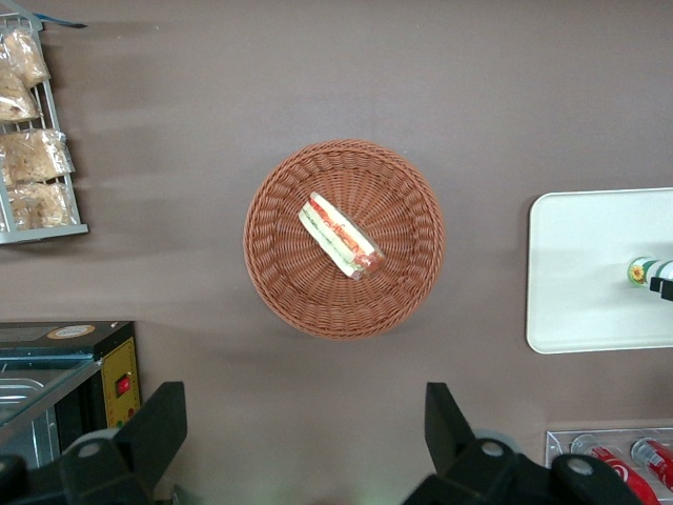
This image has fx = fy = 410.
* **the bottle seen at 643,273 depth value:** 23.9 inches.
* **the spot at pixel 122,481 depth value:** 3.3 inches.
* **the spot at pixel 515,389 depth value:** 26.3 inches.
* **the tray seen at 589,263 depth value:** 25.0 inches.
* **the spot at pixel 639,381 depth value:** 26.4 inches.
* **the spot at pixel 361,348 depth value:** 25.7 inches.
